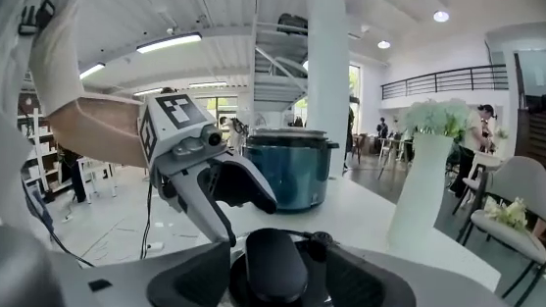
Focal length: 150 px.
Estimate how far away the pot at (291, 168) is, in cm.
35.4
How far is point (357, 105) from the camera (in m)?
5.500
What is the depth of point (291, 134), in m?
0.321
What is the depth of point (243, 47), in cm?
258.8
